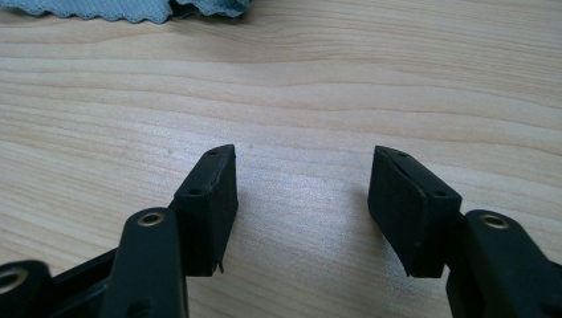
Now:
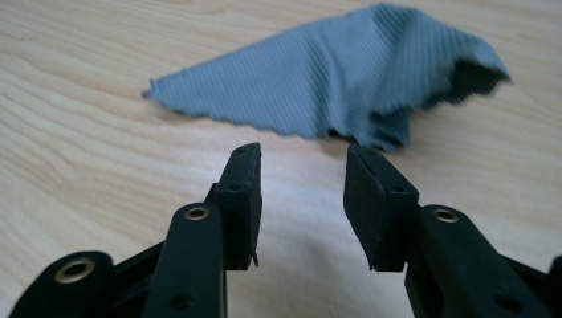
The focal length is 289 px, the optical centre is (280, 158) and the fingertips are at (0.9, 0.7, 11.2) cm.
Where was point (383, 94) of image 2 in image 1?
out of view
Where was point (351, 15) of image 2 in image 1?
out of view
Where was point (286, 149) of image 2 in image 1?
[136, 34]
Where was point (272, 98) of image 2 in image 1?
out of view
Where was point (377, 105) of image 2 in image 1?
out of view
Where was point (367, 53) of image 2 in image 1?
out of view
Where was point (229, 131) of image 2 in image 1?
[77, 25]
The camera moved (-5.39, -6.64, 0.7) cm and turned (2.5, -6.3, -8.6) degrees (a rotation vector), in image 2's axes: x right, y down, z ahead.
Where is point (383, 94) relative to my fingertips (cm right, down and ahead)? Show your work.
Same point in image 1: out of view, so can't triangulate
Depth ≈ 16.6 cm
Right of the camera = (x - centre x) * depth / focal length = (383 - 280) * 16.6 / 289 = 5.9 cm
Down from the camera = (y - centre y) * depth / focal length = (94 - 158) * 16.6 / 289 = -3.7 cm
Offset = (right, down, depth) - fingertips = (5.9, -3.7, 16.6) - (0.9, 0.7, 11.2) = (5.0, -4.4, 5.4) cm
If I closed now, would that point be between the fingertips? no
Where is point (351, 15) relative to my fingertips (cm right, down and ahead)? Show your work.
Same point in image 1: out of view, so can't triangulate
Depth ≈ 20.9 cm
Right of the camera ≈ 5.2 cm
Down from the camera ≈ -10.5 cm
Offset = (right, down, depth) - fingertips = (5.2, -10.5, 20.9) - (0.9, 0.7, 11.2) = (4.3, -11.2, 9.7) cm
If I closed now, would that point be between the fingertips? no
